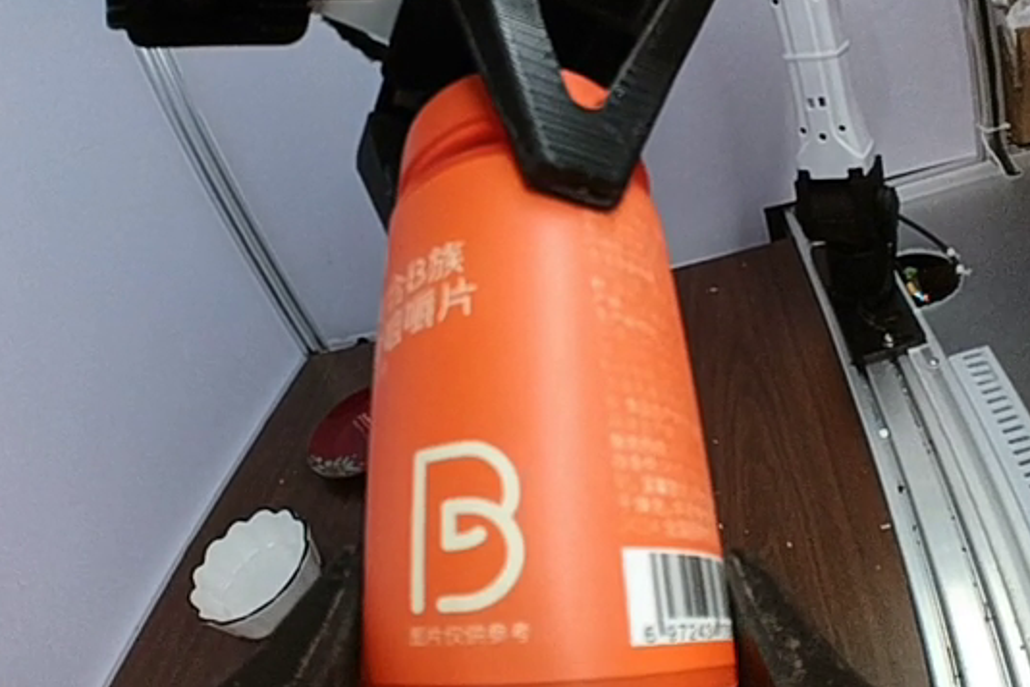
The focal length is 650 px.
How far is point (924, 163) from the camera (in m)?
0.72
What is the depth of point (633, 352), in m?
0.09
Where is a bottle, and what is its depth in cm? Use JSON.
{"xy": [542, 547], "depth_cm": 6.6}
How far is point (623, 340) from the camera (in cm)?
8.6
